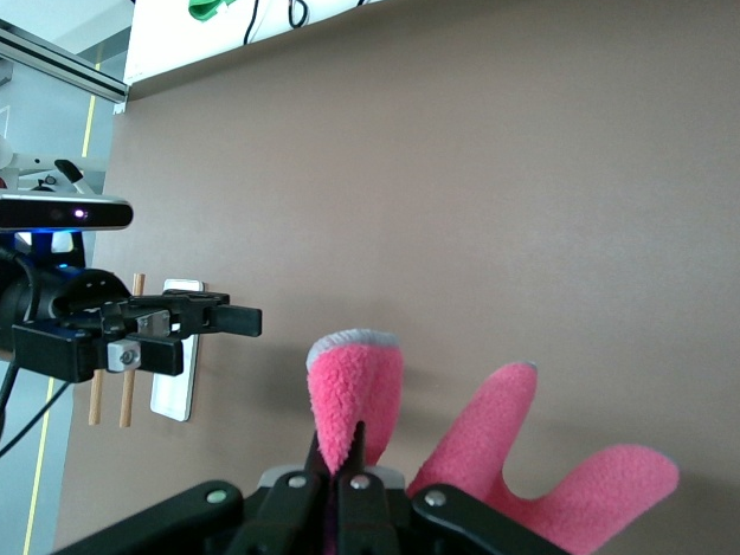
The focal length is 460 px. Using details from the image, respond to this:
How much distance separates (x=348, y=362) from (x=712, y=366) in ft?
1.195

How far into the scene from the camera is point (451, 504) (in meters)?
0.106

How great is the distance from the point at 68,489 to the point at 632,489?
114.6cm

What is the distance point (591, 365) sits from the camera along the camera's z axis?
1.393 feet

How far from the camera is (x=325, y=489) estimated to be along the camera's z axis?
0.123 meters

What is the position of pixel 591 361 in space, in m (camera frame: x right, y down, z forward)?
(0.208, 0.079, 0.425)

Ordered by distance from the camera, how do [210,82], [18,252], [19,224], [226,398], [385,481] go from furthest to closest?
1. [210,82]
2. [226,398]
3. [18,252]
4. [19,224]
5. [385,481]

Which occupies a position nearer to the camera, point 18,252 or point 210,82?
point 18,252

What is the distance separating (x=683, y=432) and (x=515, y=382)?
11.77 inches

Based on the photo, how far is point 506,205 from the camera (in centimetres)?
49.4

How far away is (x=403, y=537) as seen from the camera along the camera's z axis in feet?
0.349

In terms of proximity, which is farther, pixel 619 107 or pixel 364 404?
pixel 619 107

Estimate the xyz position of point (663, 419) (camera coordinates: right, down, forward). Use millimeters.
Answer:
(252, 122, 386)

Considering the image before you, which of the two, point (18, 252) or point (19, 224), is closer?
point (19, 224)

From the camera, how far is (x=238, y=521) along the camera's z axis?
0.109 meters

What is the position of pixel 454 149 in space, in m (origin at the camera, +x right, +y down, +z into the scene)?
(0.099, -0.150, 0.539)

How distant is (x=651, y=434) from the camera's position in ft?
1.274

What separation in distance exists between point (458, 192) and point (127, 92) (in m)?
0.856

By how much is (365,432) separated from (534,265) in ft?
1.196

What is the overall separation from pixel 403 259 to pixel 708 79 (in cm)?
34.1

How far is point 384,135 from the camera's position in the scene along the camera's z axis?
1.965ft

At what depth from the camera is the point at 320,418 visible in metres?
0.147

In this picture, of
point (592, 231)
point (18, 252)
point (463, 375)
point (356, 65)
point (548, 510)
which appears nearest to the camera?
point (548, 510)
